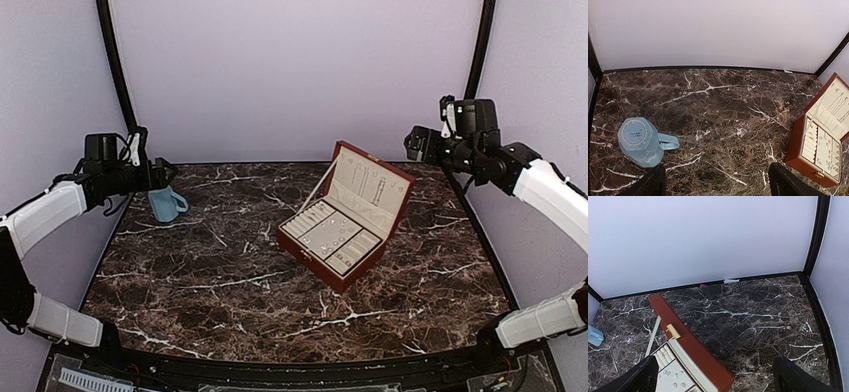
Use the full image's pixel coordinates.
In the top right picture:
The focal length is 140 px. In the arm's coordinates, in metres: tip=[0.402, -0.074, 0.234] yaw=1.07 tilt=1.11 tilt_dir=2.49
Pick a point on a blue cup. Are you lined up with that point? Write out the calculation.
Blue cup: at (639, 141)
Where the gripper would land if lowered vertically: (688, 184)
Offset right in the picture ≈ -0.093 m
Offset up in the picture ≈ 0.051 m
Picture right, in the arm's axes = (cos(yaw), sin(yaw)) = (cos(1.07), sin(1.07)) = (0.480, 0.877)
Picture up, in the arm's axes = (-sin(yaw), cos(yaw)) = (-0.877, 0.480)
Move = offset right × picture right + offset up × picture up = -0.093 × (0.480, 0.877) + 0.051 × (-0.877, 0.480) = (-0.089, -0.057) m
New position = tip + move = (0.402, -0.074) + (-0.089, -0.057) = (0.313, -0.131) m
Distance to move = √((-0.089)² + (-0.057)²) = 0.106 m
Lined up (within 0.02 m)? 0.106 ≥ 0.02, so no
